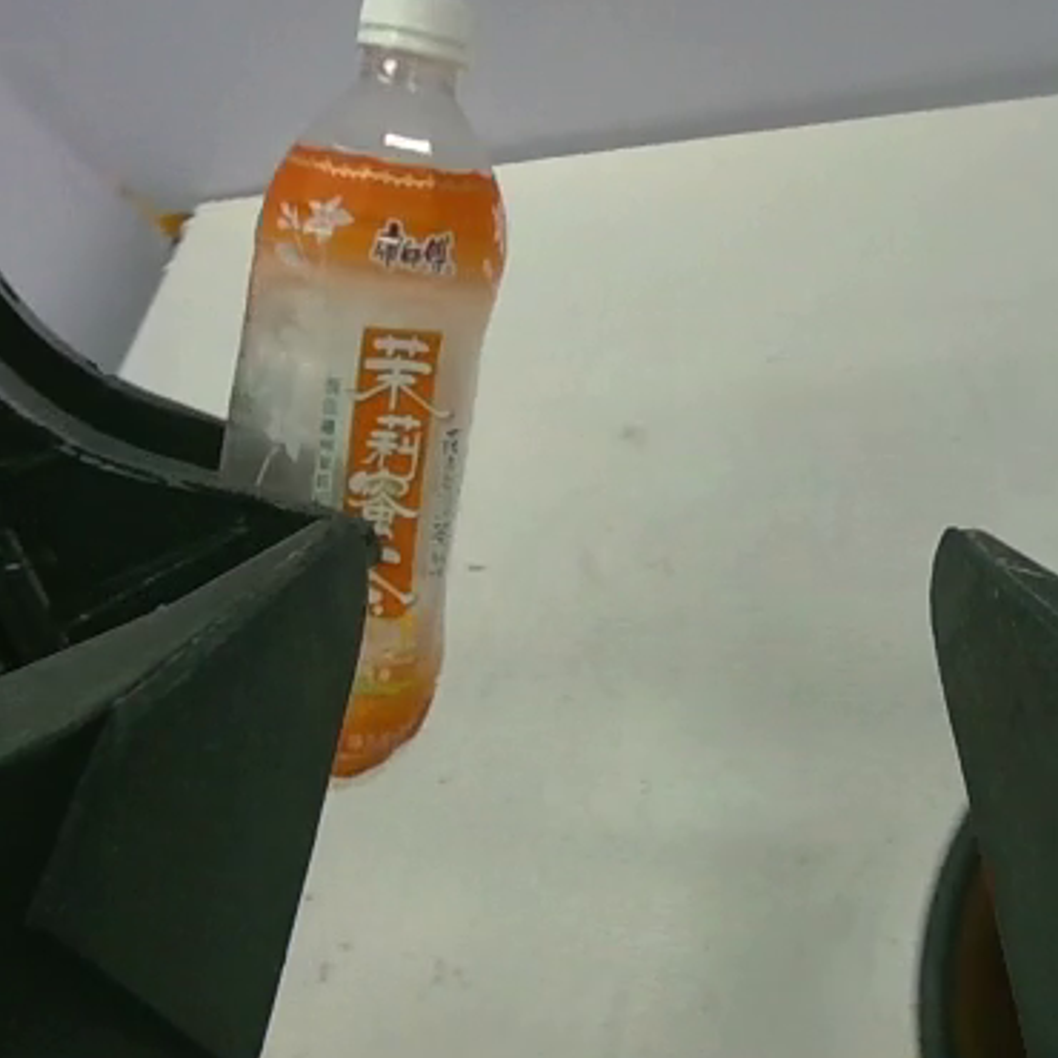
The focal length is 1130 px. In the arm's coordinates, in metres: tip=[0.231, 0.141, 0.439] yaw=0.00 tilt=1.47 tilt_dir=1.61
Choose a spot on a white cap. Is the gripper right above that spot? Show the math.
White cap: at (418, 21)
Going straight down, the gripper lands at: (996, 970)
Offset right in the image ≈ -0.074 m
Offset up in the image ≈ 0.173 m
Image right, in the arm's axes = (cos(yaw), sin(yaw)) = (cos(0.00), sin(0.00)) = (1.000, 0.000)
Image up, in the arm's axes = (-sin(yaw), cos(yaw)) = (0.000, 1.000)
Move = offset right × image right + offset up × image up = -0.074 × (1.000, 0.000) + 0.173 × (0.000, 1.000) = (-0.074, 0.173) m
Target = tip + move = (0.231, 0.141) + (-0.074, 0.173) = (0.157, 0.314) m
Length of the move = √((-0.074)² + 0.173²) = 0.188 m
Lined up (within 0.02 m)? 0.188 ≥ 0.02, so no
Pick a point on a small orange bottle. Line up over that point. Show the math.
Small orange bottle: at (378, 235)
Going straight down, the gripper lands at: (996, 970)
Offset right in the image ≈ -0.089 m
Offset up in the image ≈ 0.122 m
Image right, in the arm's axes = (cos(yaw), sin(yaw)) = (cos(0.00), sin(0.00)) = (1.000, 0.000)
Image up, in the arm's axes = (-sin(yaw), cos(yaw)) = (0.000, 1.000)
Move = offset right × image right + offset up × image up = -0.089 × (1.000, 0.000) + 0.122 × (0.000, 1.000) = (-0.089, 0.122) m
Target = tip + move = (0.231, 0.141) + (-0.089, 0.122) = (0.142, 0.263) m
Length of the move = √((-0.089)² + 0.122²) = 0.151 m
Lined up to begin with (within 0.02 m)? 0.151 ≥ 0.02, so no
